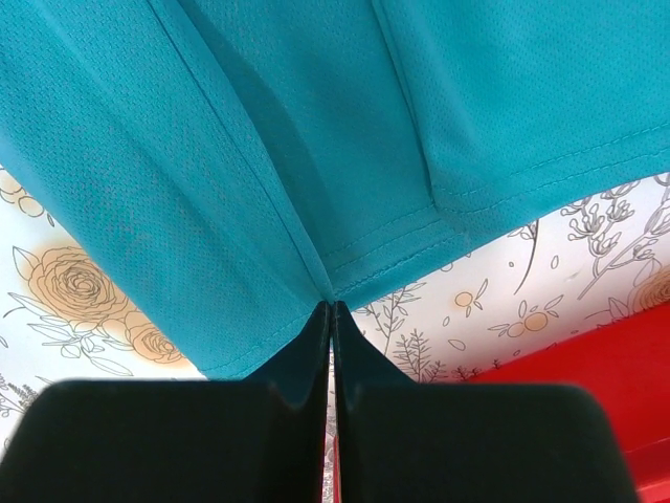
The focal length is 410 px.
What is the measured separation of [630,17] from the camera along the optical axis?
0.402 feet

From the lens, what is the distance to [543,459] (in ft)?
0.098

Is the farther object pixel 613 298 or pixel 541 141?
pixel 613 298

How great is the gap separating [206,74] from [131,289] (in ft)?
0.260

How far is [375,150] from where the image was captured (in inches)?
5.62

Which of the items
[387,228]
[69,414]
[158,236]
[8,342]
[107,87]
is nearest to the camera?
[69,414]

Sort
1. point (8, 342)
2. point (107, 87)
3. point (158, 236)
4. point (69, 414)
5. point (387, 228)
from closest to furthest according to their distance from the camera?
point (69, 414)
point (107, 87)
point (158, 236)
point (387, 228)
point (8, 342)

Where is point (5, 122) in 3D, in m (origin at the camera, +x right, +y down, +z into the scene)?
(-0.095, -0.039, 0.117)

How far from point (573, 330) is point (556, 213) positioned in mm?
73

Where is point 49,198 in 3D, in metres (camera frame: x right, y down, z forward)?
(-0.091, -0.018, 0.129)

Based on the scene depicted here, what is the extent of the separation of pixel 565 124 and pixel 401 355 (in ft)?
0.406

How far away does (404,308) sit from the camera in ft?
0.613

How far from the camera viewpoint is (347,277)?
0.530 feet

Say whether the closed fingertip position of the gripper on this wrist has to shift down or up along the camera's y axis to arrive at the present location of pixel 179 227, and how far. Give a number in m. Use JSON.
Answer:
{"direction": "up", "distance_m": 0.029}

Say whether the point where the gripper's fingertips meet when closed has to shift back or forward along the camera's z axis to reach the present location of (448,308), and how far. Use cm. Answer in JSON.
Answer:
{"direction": "forward", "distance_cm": 3.9}

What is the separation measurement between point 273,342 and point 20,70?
0.117 metres

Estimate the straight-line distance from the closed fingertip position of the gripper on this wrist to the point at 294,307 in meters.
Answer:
0.016

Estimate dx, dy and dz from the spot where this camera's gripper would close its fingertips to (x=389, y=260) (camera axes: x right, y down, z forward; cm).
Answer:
(2.3, -1.7, 1.1)

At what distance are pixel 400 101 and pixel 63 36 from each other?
98 millimetres

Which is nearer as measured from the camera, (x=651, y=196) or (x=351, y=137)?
(x=351, y=137)

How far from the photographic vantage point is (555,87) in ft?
0.434

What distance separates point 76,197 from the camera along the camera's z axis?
5.07 inches

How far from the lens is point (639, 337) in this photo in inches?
7.39

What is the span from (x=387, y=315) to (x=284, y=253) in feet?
0.222

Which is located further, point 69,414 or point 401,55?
point 401,55

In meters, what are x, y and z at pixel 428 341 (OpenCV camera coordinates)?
(0.045, 0.041, 0.200)

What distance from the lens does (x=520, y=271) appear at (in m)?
0.179
